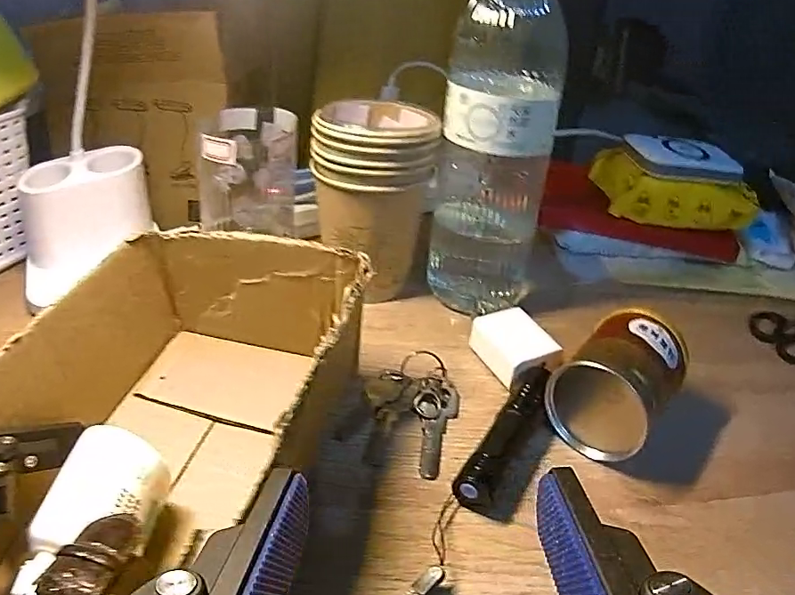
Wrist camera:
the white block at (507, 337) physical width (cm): 3.8
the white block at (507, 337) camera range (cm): 29.5
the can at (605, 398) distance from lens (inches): 9.5
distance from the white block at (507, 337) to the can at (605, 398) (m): 0.072
